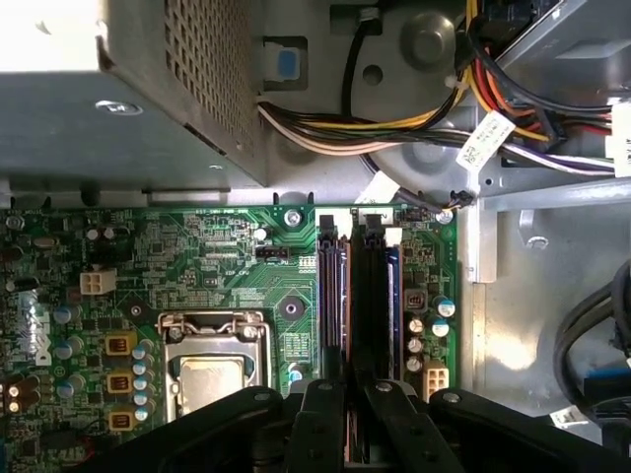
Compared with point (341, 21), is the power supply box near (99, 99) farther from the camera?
No.

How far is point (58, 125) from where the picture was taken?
Around 6.6 cm.

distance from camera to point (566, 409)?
Around 18.9 cm.

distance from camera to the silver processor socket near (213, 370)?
Around 18.4 cm.

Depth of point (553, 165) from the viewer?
Around 16.8 cm.

